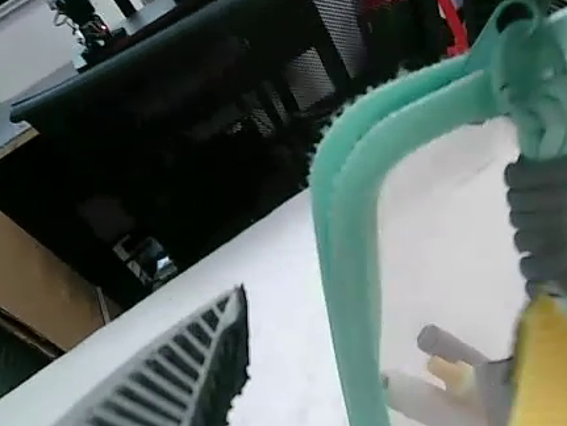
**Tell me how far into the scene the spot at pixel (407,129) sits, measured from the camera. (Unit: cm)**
~13.4 centimeters

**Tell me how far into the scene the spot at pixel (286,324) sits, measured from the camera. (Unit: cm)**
~42.6 centimeters

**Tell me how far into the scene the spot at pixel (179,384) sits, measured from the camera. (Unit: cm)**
~10.5 centimeters

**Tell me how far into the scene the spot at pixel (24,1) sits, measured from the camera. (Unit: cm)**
~163.7 centimeters

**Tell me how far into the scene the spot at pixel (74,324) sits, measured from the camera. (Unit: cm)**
~114.9 centimeters

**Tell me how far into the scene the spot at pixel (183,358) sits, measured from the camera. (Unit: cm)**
~11.1 centimeters

